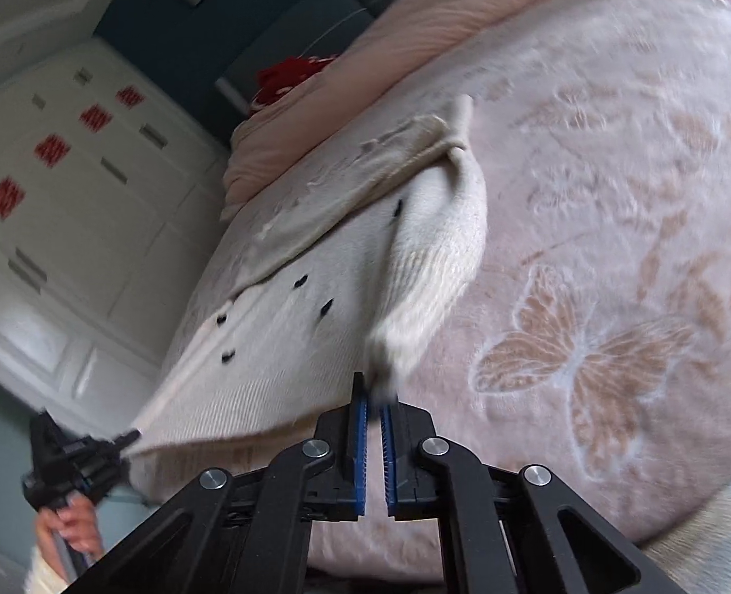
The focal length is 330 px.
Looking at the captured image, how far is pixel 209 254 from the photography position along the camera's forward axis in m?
1.72

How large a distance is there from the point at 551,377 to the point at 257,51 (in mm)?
2043

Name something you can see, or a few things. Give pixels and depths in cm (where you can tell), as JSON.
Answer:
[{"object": "cardigan", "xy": [284, 317]}, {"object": "blanket", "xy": [636, 210], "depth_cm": 16.6}]

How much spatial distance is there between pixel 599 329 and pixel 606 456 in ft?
0.23

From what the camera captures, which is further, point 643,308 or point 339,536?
point 339,536

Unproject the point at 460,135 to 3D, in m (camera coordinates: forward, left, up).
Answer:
(0.359, -0.115, 0.199)

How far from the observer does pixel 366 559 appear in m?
0.18

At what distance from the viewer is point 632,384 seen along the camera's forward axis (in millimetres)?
123

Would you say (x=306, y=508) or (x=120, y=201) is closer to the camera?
(x=306, y=508)

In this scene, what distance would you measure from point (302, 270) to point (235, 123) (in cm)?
197.7

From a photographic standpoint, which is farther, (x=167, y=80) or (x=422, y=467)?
(x=167, y=80)

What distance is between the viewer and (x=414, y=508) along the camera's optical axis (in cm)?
6.3

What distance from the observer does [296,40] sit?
4.445ft

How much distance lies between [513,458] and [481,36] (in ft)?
3.52

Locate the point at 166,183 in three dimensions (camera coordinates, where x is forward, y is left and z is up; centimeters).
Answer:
(160.3, 117.5, 67.3)

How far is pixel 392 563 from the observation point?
0.17 metres

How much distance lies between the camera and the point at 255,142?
3.487 feet

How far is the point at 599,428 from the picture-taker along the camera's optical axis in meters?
0.12
